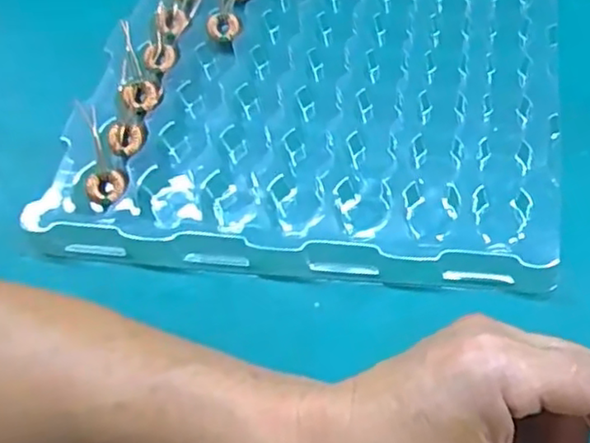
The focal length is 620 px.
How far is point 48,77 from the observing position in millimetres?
443

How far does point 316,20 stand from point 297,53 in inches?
1.26

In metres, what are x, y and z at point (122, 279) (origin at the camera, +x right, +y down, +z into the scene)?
(-0.091, 0.030, 0.374)

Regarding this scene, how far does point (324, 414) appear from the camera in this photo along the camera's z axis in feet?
0.821

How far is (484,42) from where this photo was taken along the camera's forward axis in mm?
375

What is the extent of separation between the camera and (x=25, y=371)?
0.282 meters

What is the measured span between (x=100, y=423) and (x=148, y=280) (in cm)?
10.8

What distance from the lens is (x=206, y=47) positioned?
1.370 feet

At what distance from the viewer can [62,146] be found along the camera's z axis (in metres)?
0.399

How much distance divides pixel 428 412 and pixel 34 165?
28.7 centimetres

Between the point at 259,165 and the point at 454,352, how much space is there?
0.177 metres

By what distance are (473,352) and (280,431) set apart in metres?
0.080

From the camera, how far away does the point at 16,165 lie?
1.345 feet

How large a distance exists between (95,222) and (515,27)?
0.279 metres

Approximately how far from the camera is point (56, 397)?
0.277 metres

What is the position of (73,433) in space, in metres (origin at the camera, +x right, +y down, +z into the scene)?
(-0.083, 0.081, 0.277)

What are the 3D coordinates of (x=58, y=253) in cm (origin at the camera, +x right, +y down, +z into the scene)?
(-12.7, 1.5, 38.1)

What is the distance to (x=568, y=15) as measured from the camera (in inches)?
14.70
